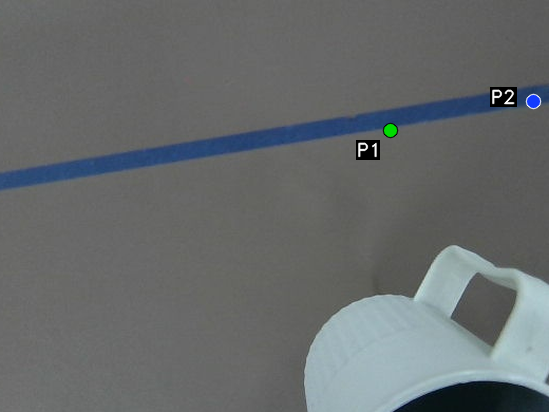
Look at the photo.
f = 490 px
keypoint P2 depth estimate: 25.1 cm.
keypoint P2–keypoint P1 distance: 7.5 cm.
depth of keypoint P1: 25.9 cm.
